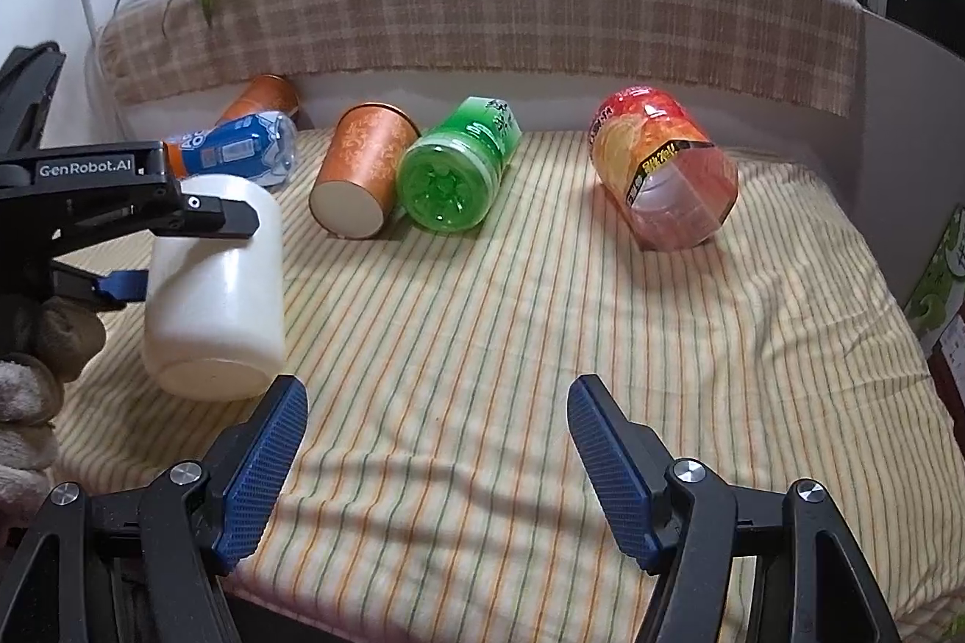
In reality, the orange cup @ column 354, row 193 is 2.0 inches wide.
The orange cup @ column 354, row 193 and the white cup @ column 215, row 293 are 4.9 inches apart.
